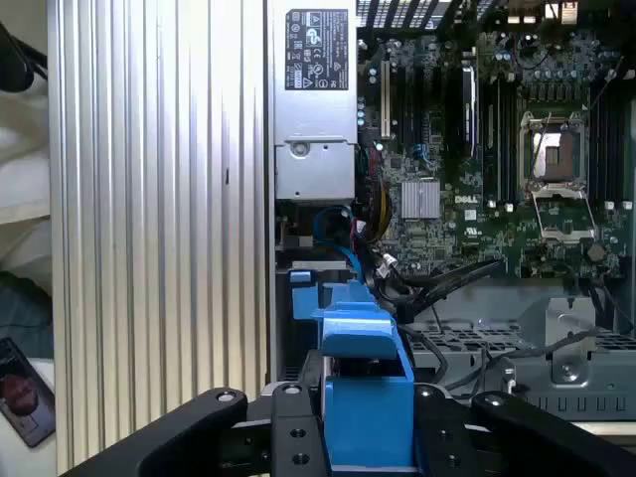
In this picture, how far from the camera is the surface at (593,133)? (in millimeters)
446 millimeters
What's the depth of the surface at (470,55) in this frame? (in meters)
0.386 meters
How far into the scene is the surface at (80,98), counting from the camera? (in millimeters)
474 millimeters
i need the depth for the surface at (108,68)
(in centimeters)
47.4 centimeters
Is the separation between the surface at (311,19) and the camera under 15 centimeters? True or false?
false
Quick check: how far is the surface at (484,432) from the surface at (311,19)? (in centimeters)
30.9 centimeters
